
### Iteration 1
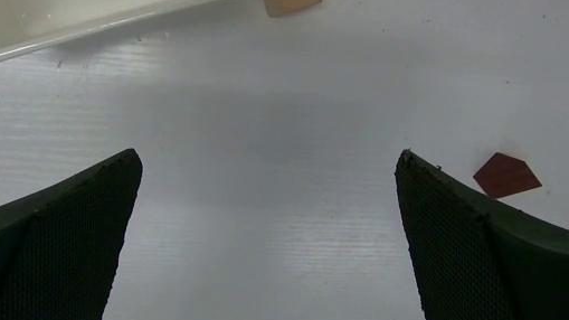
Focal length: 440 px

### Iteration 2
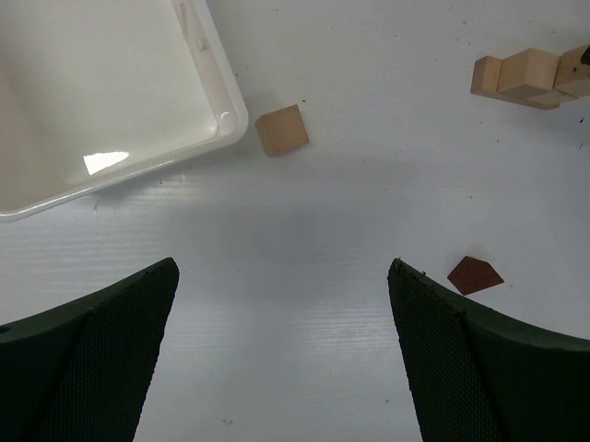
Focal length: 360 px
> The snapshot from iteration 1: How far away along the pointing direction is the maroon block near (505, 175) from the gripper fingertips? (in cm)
9.7 centimeters.
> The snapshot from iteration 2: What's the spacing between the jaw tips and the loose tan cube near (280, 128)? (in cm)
14.7 centimeters.
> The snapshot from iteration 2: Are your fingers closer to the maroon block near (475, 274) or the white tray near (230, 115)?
The white tray.
